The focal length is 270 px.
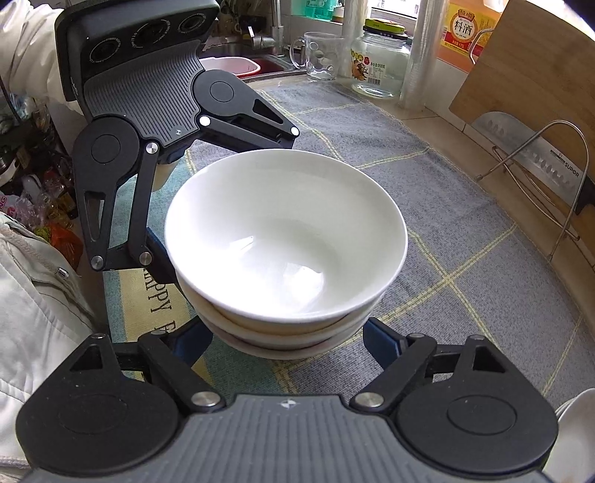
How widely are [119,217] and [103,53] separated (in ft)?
0.596

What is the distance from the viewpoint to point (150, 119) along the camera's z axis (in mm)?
137

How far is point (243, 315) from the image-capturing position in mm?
83

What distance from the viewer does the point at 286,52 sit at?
63.2 cm

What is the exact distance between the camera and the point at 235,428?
0.045 metres

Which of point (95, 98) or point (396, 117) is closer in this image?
point (95, 98)

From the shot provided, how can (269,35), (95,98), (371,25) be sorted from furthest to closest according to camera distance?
(269,35) > (371,25) > (95,98)

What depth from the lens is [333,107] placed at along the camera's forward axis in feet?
1.273

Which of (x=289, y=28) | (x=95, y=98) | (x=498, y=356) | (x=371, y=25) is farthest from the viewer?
(x=289, y=28)

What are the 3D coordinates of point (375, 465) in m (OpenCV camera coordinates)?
(0.015, 0.036, 0.036)

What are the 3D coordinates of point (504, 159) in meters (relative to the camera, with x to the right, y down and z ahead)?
(0.278, -0.121, 0.260)

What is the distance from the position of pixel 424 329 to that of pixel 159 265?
18.6cm

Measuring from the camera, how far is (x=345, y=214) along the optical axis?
0.473 ft

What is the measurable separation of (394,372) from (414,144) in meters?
0.349

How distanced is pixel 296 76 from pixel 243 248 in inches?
19.46

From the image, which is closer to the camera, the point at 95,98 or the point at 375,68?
the point at 95,98

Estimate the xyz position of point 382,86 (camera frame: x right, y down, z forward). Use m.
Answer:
(0.173, -0.304, 0.417)

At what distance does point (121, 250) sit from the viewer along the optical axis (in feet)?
0.433

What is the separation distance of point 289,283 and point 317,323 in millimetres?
55

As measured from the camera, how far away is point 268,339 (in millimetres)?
91

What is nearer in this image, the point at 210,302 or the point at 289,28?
the point at 210,302

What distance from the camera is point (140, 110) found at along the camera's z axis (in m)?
0.132

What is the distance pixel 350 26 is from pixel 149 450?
2.083 feet
